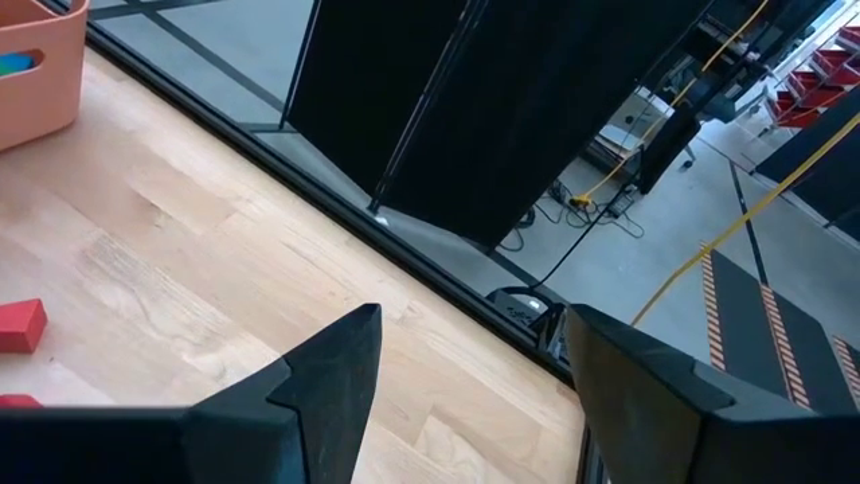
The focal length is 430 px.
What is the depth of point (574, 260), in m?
2.17
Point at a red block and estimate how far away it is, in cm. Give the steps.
Pixel: (22, 315)
Edge pixels: (23, 301), (23, 352)
Span in the image = 352 − 301 = 51 px
Actual span ≈ 3.4 cm
Distance from the camera = focal length × actual span ÷ span in the image = 430 × 3.4 ÷ 51 = 28.7 cm
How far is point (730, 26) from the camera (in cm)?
225.7
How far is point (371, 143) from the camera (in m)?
1.63
